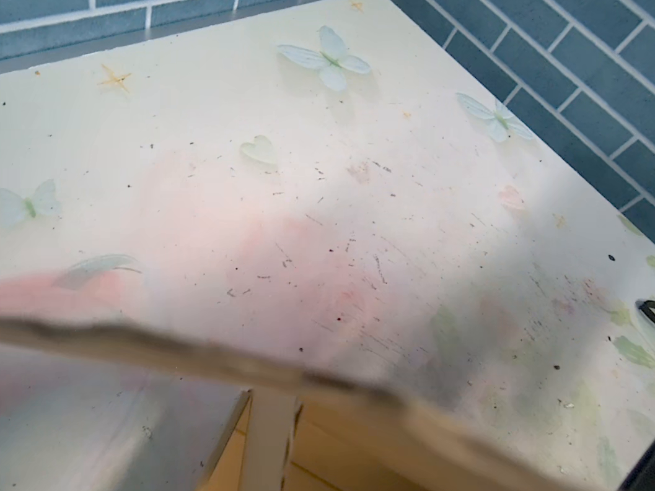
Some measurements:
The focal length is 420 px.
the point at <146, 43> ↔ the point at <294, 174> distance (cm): 18.8
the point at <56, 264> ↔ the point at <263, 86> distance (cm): 27.5
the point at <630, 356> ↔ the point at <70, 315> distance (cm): 51.1
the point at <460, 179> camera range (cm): 50.3
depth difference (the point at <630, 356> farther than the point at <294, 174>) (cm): 6.1
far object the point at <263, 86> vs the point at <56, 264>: point at <263, 86>
